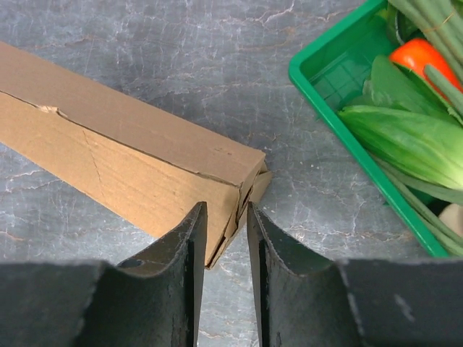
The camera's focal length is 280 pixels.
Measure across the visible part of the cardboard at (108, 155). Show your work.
Real span ≈ 7.5 cm
Opposite edges: (86, 194), (140, 102)
Span in pixels = √((140 − 86)² + (194 − 102)²) = 107 px
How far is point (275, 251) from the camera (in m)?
0.083
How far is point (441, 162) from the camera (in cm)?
25.8
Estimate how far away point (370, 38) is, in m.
0.335
